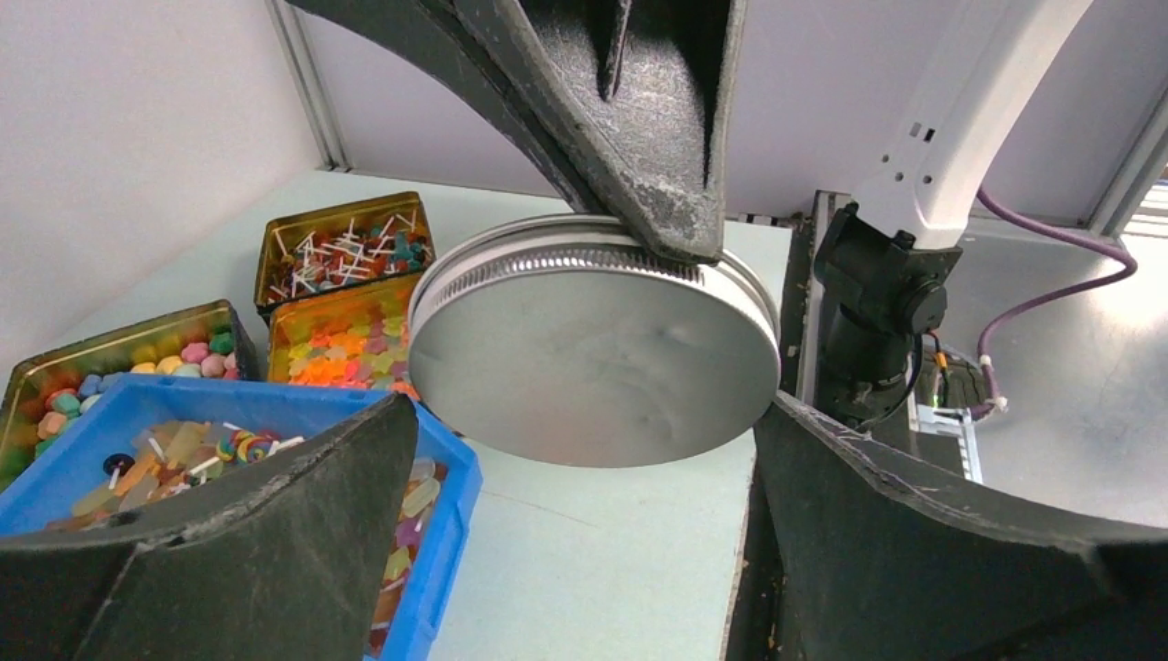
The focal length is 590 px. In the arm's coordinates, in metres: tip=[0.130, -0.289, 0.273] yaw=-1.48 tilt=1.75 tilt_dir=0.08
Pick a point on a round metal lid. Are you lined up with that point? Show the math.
Round metal lid: pixel (594, 350)
Spot straight below the gripper: (578, 402)
Error right in the picture ≈ 0.005 m
Error up in the picture ≈ -0.012 m (measured parallel to the ground, though from here the point appears above the landing spot)
Picture right, in the arm's axes = (cos(yaw), sin(yaw)) = (cos(-1.48), sin(-1.48)) = (0.091, -0.996)
Picture up, in the arm's axes = (-sin(yaw), cos(yaw)) = (0.996, 0.091)
Move = error right × picture right + error up × picture up = 0.005 × (0.091, -0.996) + (-0.012) × (0.996, 0.091) = (-0.011, -0.006) m
New position = tip + move = (0.130, -0.289) + (-0.011, -0.006) = (0.119, -0.295) m
Distance to move = √((-0.011)² + (-0.006)²) = 0.013 m
Lined up (within 0.02 m)? 0.013 < 0.02, so yes
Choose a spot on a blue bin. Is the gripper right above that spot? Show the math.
Blue bin: pixel (148, 400)
Spot straight below the gripper: (578, 402)
Error right in the picture ≈ -0.304 m
Error up in the picture ≈ 0.169 m
Picture right, in the arm's axes = (cos(yaw), sin(yaw)) = (cos(-1.48), sin(-1.48)) = (0.091, -0.996)
Picture up, in the arm's axes = (-sin(yaw), cos(yaw)) = (0.996, 0.091)
Move = error right × picture right + error up × picture up = -0.304 × (0.091, -0.996) + 0.169 × (0.996, 0.091) = (0.141, 0.318) m
New position = tip + move = (0.130, -0.289) + (0.141, 0.318) = (0.271, 0.029) m
Distance to move = √(0.141² + 0.318²) = 0.348 m
Lined up (within 0.02 m)? 0.348 ≥ 0.02, so no
